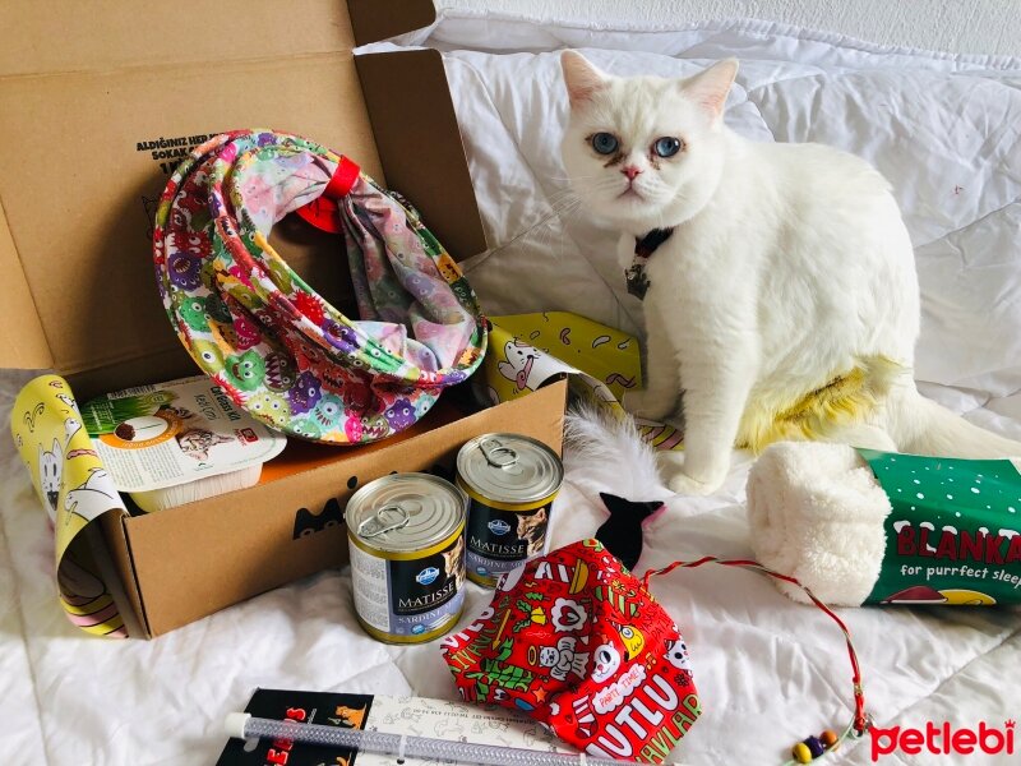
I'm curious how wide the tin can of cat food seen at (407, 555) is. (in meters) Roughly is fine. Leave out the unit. 0.07
